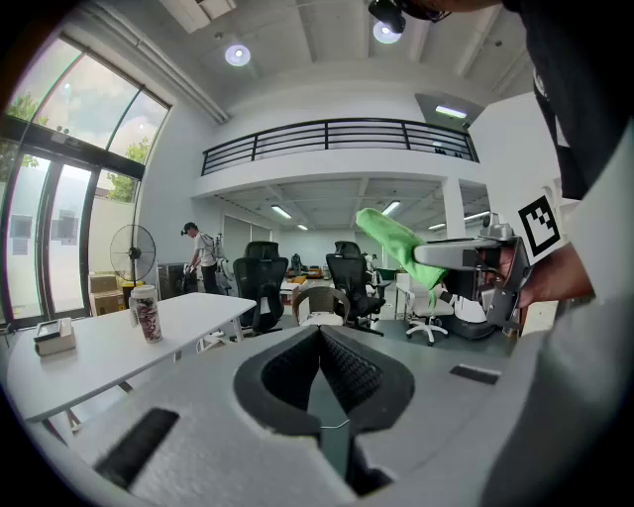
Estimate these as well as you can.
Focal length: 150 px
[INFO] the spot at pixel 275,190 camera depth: 3.171 m
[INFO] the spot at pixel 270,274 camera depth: 1.348 m
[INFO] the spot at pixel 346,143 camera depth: 2.442 m
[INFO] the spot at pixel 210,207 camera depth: 3.549 m
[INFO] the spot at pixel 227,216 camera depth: 4.329 m
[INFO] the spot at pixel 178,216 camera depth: 2.628 m
